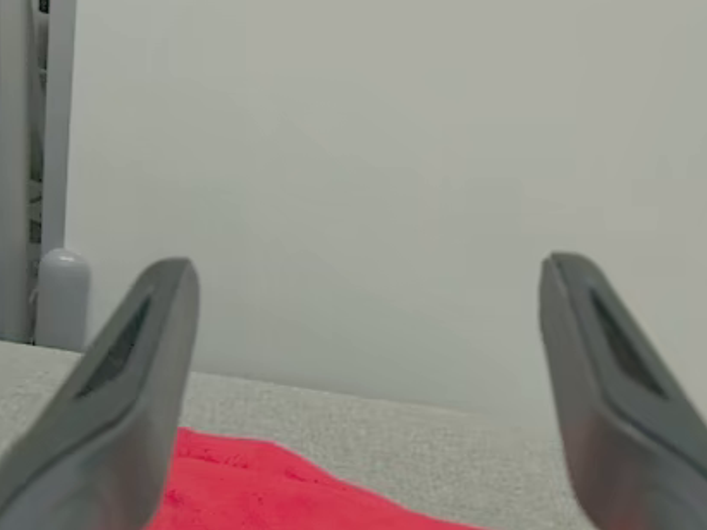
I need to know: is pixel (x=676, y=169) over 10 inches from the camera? yes
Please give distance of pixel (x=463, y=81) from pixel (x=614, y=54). ~4.2 inches
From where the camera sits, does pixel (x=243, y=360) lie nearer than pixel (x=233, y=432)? no
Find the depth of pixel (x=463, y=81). ~23.4 inches
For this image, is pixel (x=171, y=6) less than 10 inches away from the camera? no
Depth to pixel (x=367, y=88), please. ~23.6 inches
